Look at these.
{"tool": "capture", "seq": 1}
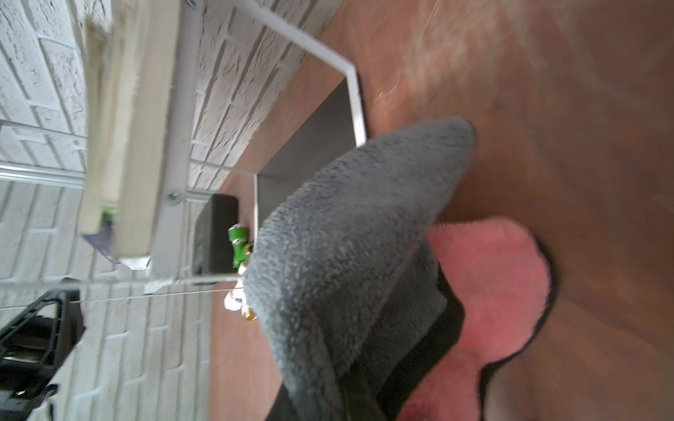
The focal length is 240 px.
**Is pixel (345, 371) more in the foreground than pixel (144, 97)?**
Yes

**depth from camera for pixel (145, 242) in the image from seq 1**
0.119 m

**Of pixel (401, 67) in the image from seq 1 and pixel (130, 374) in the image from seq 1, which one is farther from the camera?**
Pixel (130, 374) in the image from seq 1

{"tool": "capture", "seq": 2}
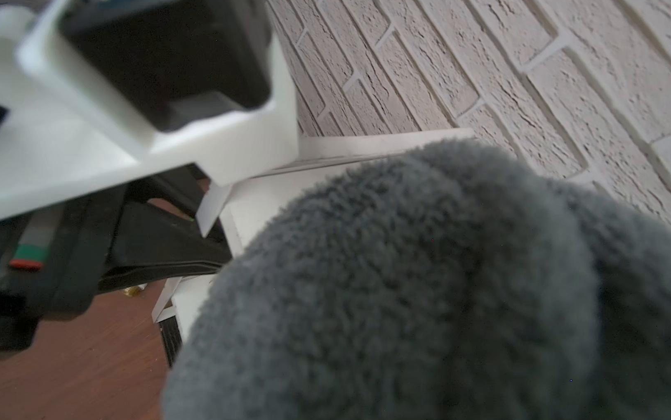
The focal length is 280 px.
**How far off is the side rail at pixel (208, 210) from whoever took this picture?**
0.126 m

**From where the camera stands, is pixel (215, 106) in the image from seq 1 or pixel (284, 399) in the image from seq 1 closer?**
Pixel (284, 399) in the image from seq 1

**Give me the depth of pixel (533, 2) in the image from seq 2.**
0.306 m

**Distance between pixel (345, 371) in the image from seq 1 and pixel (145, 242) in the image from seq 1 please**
0.113 m

